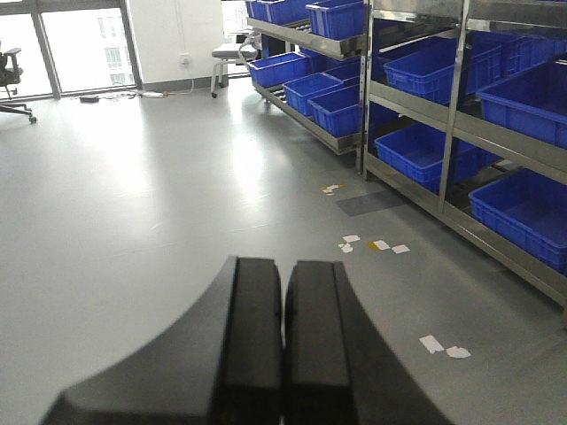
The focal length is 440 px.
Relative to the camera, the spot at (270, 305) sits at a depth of 3.7 inches.
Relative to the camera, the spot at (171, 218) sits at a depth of 85.7 inches.
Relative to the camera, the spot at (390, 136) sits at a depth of 87.8 inches.
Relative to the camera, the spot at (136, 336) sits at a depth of 58.3 inches.
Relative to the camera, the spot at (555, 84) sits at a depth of 63.2 inches.
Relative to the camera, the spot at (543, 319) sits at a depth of 57.1 inches.
